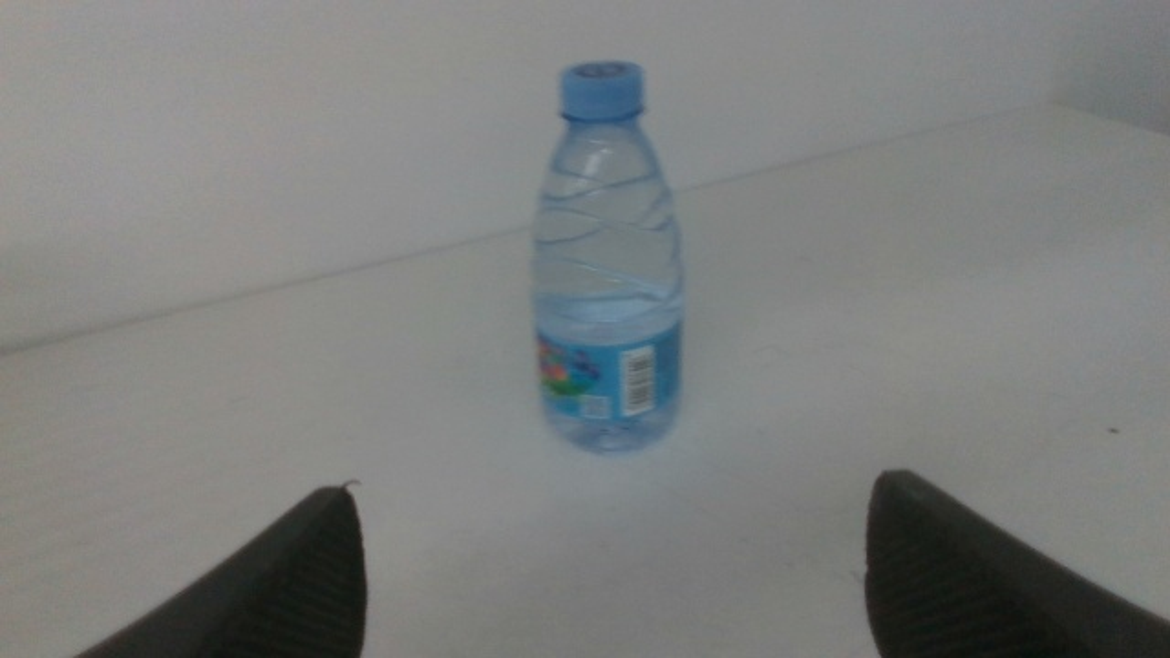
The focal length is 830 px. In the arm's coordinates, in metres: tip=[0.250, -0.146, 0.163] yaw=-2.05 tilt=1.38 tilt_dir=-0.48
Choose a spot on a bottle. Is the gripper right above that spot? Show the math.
Bottle: at (609, 275)
Where the gripper would land: below the picture
Error right in the picture: about 0.006 m
Error up in the picture: about 0.199 m
Picture right, in the arm's axes = (cos(yaw), sin(yaw)) = (cos(-2.05), sin(-2.05)) = (-0.461, -0.887)
Picture up, in the arm's axes = (-sin(yaw), cos(yaw)) = (0.887, -0.461)
Move = error right * picture right + error up * picture up = 0.006 * (-0.461, -0.887) + 0.199 * (0.887, -0.461) = (0.174, -0.097) m
New position = tip + move = (0.250, -0.146) + (0.174, -0.097) = (0.424, -0.243) m
Distance to move = sqrt(0.174^2 + (-0.097)^2) = 0.199 m
Lined up (within 0.02 m)? 0.199 >= 0.02, so no
